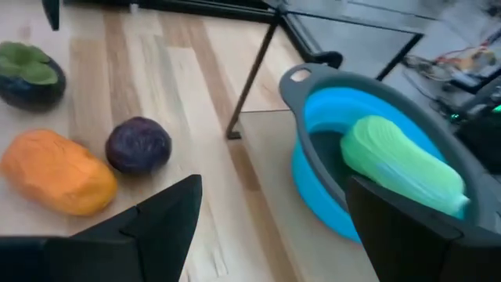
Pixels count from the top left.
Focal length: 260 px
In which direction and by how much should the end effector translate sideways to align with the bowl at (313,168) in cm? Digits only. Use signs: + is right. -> 3.7
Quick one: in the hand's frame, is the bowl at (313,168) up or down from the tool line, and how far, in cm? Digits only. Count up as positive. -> -3.2
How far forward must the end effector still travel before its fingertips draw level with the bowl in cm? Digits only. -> 8.0
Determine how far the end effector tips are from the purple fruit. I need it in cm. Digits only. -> 17.9
